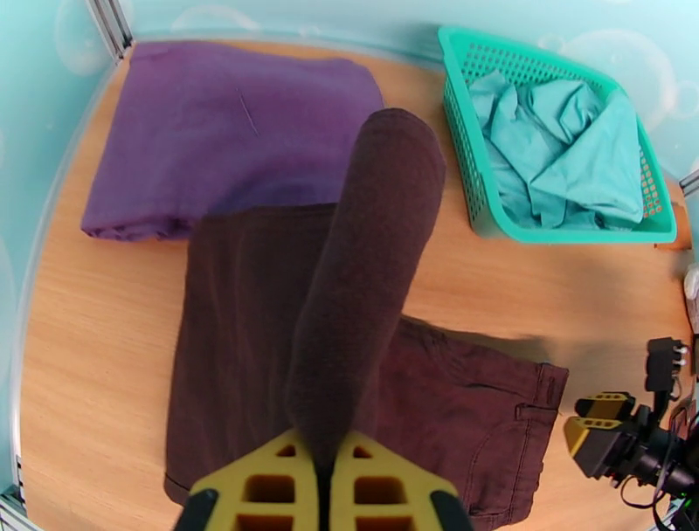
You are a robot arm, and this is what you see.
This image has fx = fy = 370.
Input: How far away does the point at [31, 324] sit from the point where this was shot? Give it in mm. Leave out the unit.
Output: 311
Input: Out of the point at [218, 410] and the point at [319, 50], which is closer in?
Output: point at [218, 410]
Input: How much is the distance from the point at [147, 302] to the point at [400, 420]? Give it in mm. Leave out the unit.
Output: 274
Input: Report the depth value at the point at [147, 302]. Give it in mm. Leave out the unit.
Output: 335
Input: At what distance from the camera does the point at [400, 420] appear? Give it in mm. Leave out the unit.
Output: 326
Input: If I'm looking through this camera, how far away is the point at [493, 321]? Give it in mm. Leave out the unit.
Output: 362
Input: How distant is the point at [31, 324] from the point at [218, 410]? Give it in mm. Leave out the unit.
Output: 262
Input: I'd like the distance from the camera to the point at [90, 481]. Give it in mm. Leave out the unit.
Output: 279
